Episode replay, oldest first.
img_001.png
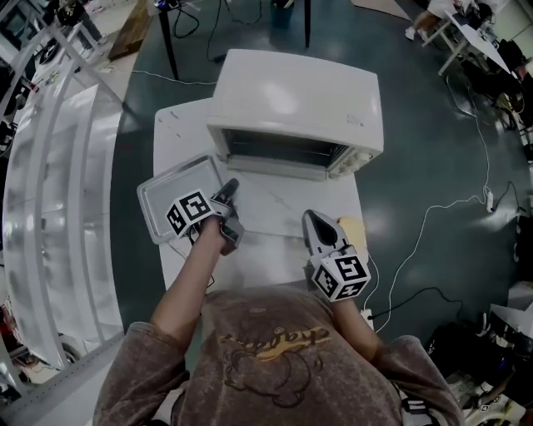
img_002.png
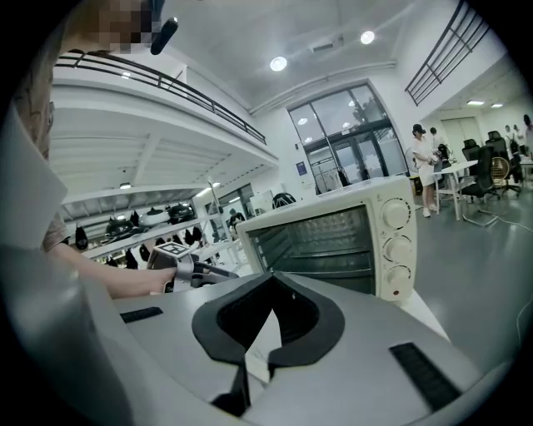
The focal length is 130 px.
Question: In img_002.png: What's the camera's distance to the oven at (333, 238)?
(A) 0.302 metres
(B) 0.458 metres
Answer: B

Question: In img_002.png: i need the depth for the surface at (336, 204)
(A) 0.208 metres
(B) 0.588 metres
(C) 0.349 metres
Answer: A

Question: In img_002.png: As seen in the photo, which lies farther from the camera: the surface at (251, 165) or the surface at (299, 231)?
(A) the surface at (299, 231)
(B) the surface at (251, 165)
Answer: B

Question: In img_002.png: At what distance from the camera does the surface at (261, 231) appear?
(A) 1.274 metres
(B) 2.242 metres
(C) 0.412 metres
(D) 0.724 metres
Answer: C

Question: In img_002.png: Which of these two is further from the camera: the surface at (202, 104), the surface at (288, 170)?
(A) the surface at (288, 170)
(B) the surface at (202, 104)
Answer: A

